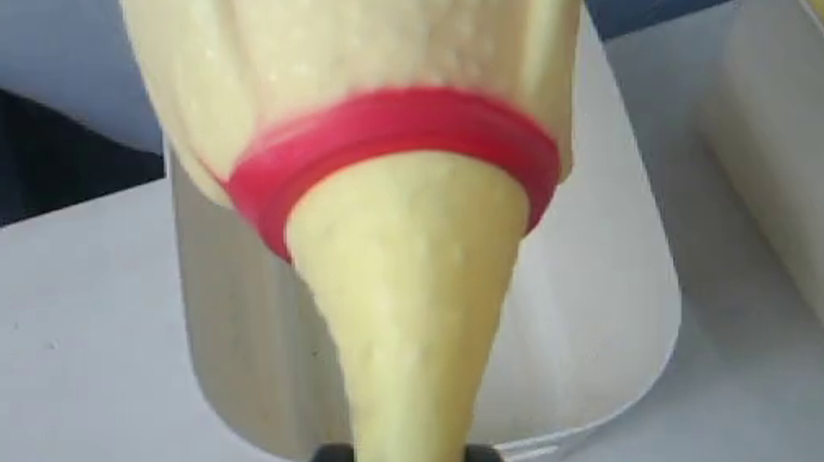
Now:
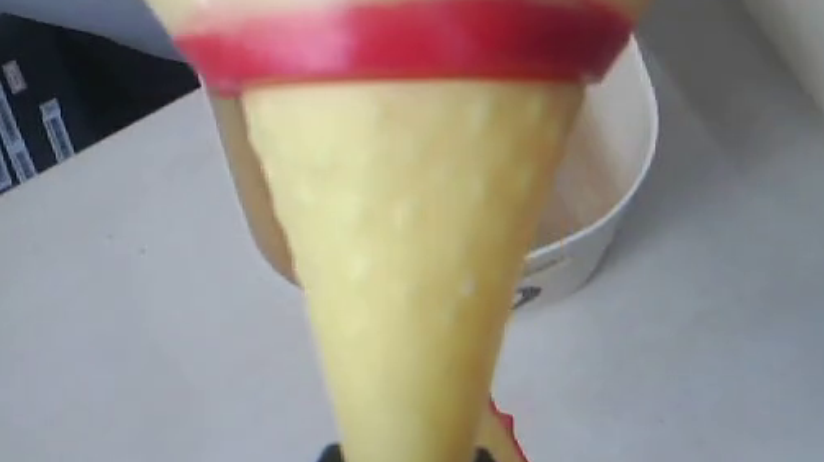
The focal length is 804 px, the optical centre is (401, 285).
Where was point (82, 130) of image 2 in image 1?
[14, 203]
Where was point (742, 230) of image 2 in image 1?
[730, 433]
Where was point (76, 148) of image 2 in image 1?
[2, 220]
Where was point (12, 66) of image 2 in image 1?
out of view
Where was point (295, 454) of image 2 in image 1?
out of view
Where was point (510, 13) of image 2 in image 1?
moved
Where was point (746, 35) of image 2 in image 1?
[743, 229]
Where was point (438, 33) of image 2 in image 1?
moved
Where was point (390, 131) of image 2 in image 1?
moved
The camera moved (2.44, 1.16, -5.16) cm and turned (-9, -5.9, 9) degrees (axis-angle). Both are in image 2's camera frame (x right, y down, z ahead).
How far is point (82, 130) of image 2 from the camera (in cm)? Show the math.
In image 1: (14, 203)
Lens distortion: small
With the camera's turn undone = (14, 203) rotated by (9, 5.9, -9) degrees = (87, 134)
Parallax in x = 87 - 82 = 5 px, too small to triangulate
Estimated depth: about 73.7 cm
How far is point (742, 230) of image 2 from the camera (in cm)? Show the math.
In image 1: (730, 433)
Lens distortion: small
With the camera's turn undone = (730, 433) rotated by (9, 5.9, -9) degrees = (837, 248)
Parallax in x = 837 - 742 = 95 px
Pixels from centre = 837 - 401 = 436 px
Depth = (focal length * move right - pixels from centre * move ahead) / parallax = (804 * 2.44 - 436 * (-5.16)) / 95 = (1961.76 - (-2249.76)) / 95 = 4211.52 / 95 = 44.3 cm
